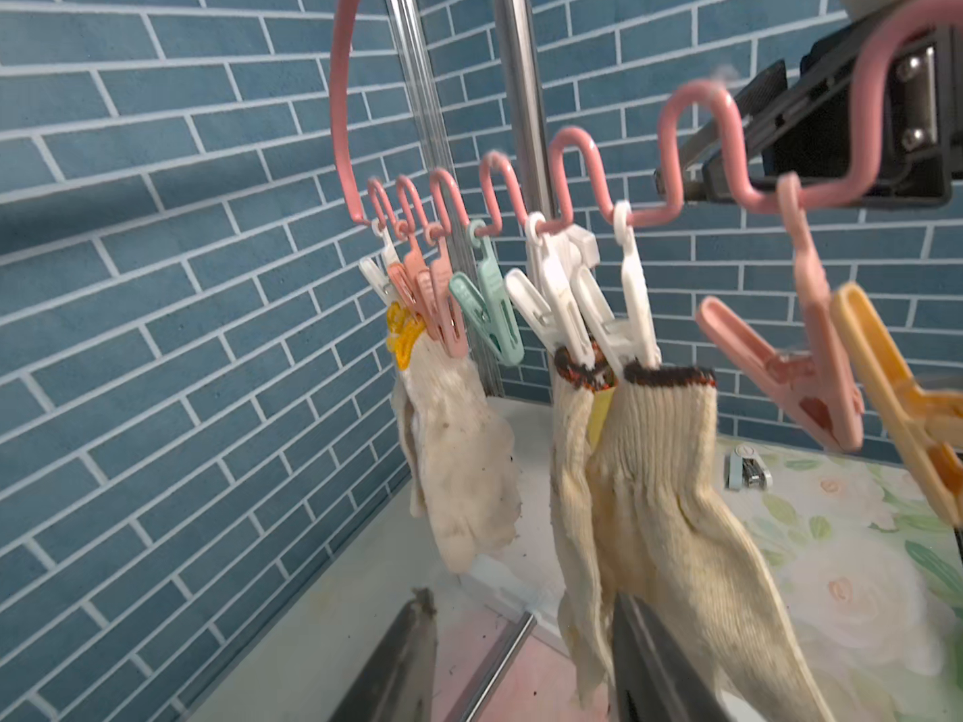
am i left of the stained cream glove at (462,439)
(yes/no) no
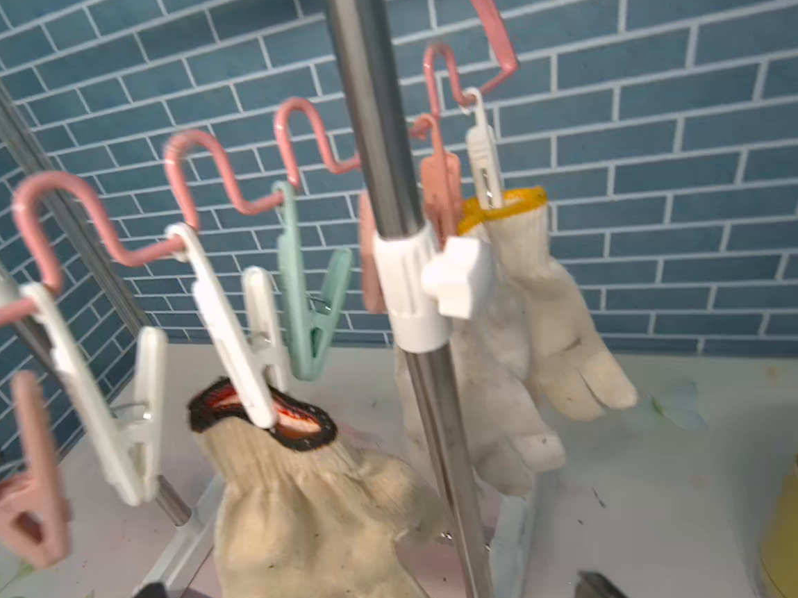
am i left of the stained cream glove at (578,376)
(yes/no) yes
